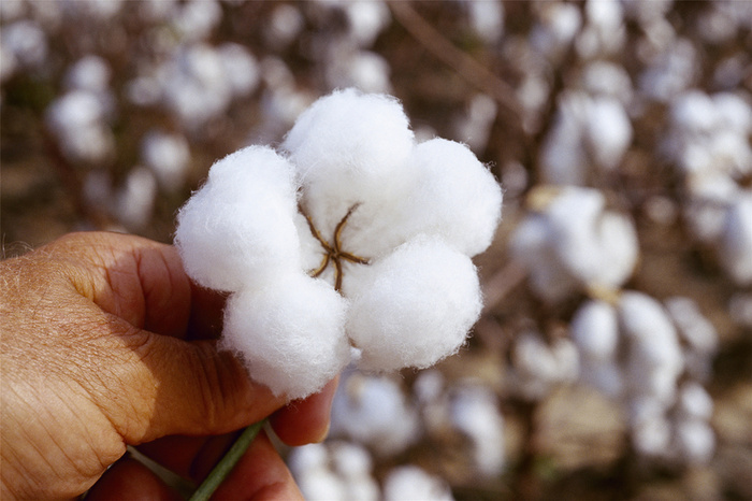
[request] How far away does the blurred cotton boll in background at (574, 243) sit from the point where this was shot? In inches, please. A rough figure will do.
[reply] 16 in
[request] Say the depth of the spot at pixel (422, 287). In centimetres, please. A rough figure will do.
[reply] 21 cm
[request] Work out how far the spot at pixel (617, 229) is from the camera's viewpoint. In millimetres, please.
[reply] 428 mm
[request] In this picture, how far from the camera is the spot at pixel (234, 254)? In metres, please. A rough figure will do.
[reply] 0.21 m
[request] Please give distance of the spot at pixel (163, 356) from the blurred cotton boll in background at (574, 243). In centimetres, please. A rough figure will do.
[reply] 25 cm
